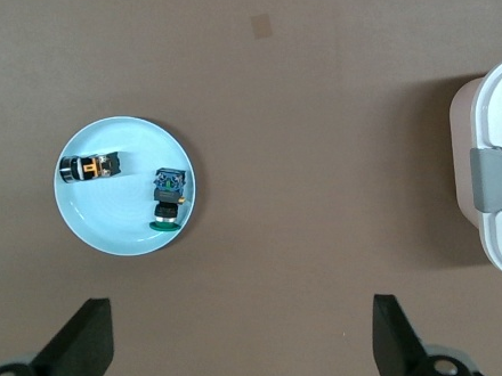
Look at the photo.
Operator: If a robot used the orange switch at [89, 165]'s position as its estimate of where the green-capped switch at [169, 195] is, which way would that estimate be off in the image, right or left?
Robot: Left.
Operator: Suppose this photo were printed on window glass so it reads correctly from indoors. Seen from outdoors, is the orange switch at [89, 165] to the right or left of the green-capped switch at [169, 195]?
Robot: Right.
